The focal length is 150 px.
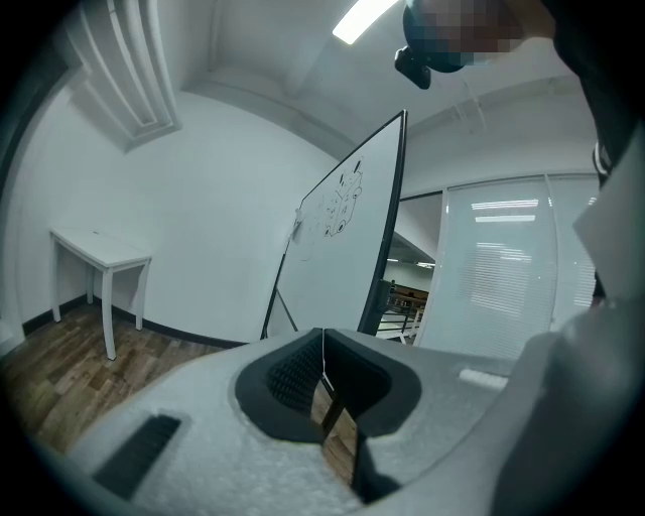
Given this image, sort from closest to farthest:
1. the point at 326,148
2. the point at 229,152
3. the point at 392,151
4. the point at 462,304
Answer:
the point at 392,151 < the point at 462,304 < the point at 229,152 < the point at 326,148

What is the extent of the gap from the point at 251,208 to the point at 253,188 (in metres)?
0.20

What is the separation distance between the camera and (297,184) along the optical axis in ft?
5.28

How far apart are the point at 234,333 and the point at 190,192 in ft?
4.87

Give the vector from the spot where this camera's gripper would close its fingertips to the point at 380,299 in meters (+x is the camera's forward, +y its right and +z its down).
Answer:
(0.211, 0.121, 0.046)

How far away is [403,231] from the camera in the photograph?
2244mm

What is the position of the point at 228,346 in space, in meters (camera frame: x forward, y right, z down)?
(1.359, -1.029, 0.994)

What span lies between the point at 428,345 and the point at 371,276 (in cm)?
150.2

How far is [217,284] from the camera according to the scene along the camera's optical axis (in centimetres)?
129.8

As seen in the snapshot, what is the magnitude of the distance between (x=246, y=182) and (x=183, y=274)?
108.5cm

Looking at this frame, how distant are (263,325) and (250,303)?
28.7 cm

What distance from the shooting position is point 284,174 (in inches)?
60.36

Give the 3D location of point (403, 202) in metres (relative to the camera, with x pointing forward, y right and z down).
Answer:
(2.011, 1.182, -0.780)

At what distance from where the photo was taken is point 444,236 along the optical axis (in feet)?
4.51

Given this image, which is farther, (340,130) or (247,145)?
(340,130)

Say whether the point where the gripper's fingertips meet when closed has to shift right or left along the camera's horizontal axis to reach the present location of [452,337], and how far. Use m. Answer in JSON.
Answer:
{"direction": "right", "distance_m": 1.173}

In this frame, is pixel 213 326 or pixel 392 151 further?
pixel 213 326

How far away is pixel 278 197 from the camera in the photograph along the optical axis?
1.52 meters

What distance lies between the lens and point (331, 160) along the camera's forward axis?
5.895 ft

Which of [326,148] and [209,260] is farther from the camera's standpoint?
[326,148]

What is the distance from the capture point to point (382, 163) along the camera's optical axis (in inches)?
16.98

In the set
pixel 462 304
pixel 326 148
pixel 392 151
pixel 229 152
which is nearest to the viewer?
pixel 392 151

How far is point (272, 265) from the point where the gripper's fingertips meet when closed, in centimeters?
152.7

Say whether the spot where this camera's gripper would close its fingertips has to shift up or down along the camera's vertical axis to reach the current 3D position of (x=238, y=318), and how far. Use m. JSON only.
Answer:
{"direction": "down", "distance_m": 0.616}

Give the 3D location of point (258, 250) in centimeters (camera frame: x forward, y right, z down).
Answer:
(146.6, -64.7, -4.8)

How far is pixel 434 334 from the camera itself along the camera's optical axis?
1.18 m

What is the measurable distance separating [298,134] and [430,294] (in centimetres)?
242.2
